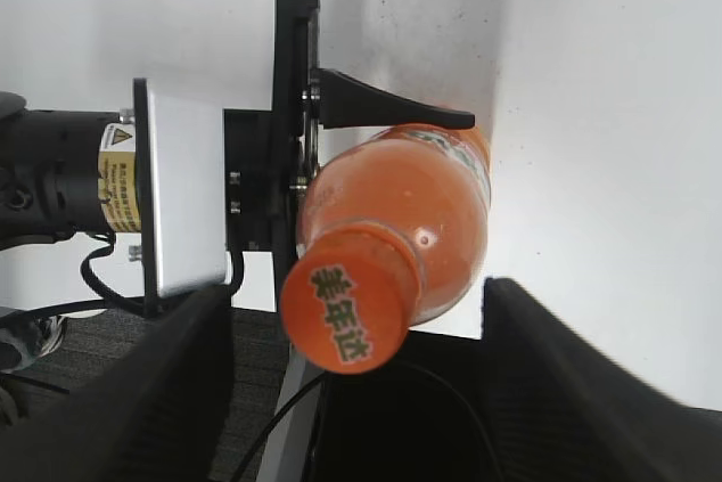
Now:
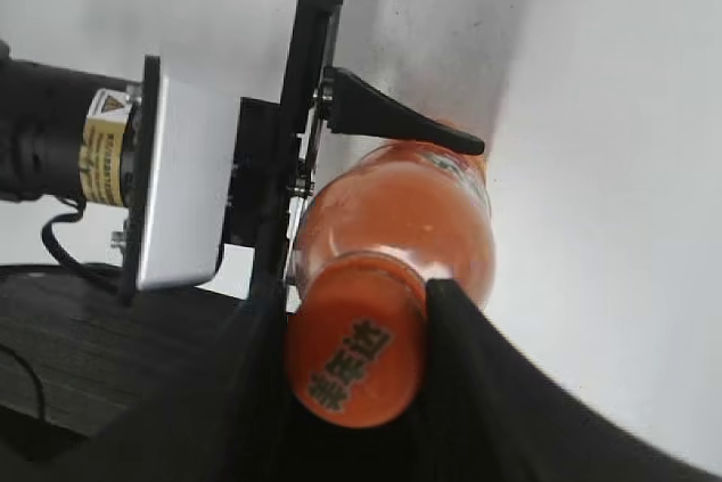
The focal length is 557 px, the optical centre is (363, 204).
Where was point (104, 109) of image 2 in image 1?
[114, 142]
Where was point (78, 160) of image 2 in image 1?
[97, 192]
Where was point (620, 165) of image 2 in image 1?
[620, 132]
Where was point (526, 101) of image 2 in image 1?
[519, 83]
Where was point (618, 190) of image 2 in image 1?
[622, 157]
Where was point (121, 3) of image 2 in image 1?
[127, 47]
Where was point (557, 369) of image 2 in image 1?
hidden
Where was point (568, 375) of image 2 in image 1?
hidden
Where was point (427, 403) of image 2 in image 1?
on the gripper
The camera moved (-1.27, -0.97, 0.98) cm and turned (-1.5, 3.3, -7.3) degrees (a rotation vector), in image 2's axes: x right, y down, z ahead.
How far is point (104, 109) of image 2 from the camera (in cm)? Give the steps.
Same point in image 1: (114, 142)
Lens distortion: small
Corrected for the turn = (114, 142) rotated by (1.5, -3.3, 7.3) degrees = (85, 91)
Shift in x = 85 - 104 = -19 px
Pixels from centre = 85 - 363 = -278 px
Depth = (focal length * move right - pixels from centre * move ahead) / shift = (557 * (-1.27) - (-278) * 0.98) / (-19) = (-707.39 - (-272.44)) / (-19) = -434.95 / (-19) = 22.9 cm
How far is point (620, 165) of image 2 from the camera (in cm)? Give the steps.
Same point in image 1: (620, 132)
Lens distortion: small
Corrected for the turn = (620, 132) rotated by (1.5, -3.3, 7.3) degrees = (591, 150)
Shift in x = 591 - 620 = -29 px
Pixels from centre = 591 - 363 = 228 px
Depth = (focal length * move right - pixels from centre * move ahead) / shift = (557 * (-1.27) - 228 * 0.98) / (-29) = (-707.39 - 223.44) / (-29) = -930.83 / (-29) = 32.1 cm
